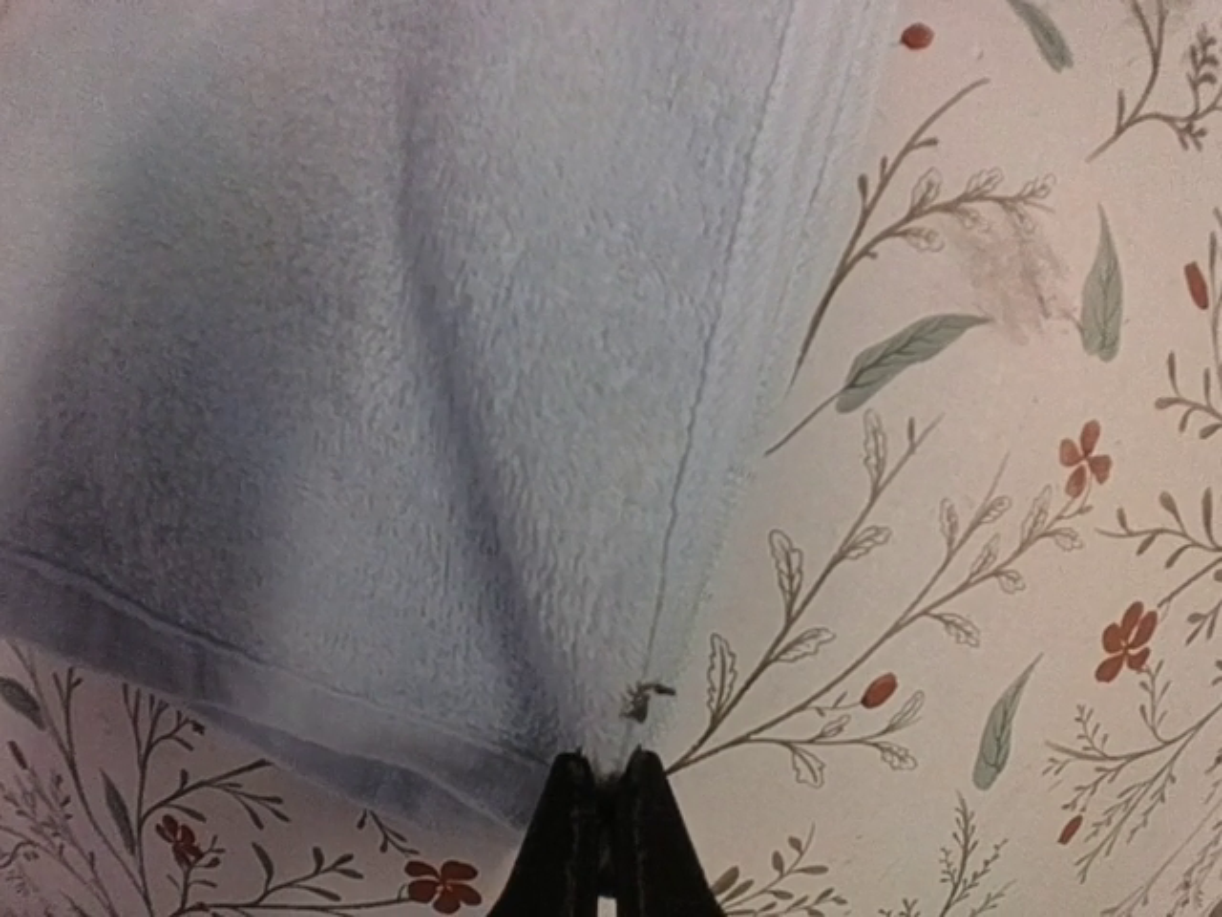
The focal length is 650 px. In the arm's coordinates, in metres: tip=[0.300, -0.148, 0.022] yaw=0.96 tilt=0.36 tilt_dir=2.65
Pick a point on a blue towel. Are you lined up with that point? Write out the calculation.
Blue towel: pixel (405, 306)
Spot straight below the gripper: (611, 722)
Error right in the picture ~ -0.036 m
Error up in the picture ~ 0.075 m
Picture right, in the arm's axes = (cos(yaw), sin(yaw)) = (cos(0.96), sin(0.96)) = (0.574, 0.819)
Picture up, in the arm's axes = (-sin(yaw), cos(yaw)) = (-0.819, 0.574)
Move = error right * picture right + error up * picture up = -0.036 * (0.574, 0.819) + 0.075 * (-0.819, 0.574) = (-0.082, 0.014) m
Goal = tip + move = (0.300, -0.148) + (-0.082, 0.014) = (0.218, -0.134) m
Length of the move = sqrt((-0.082)**2 + 0.014**2) = 0.083 m
Lined up (within 0.02 m)? 0.083 >= 0.02, so no
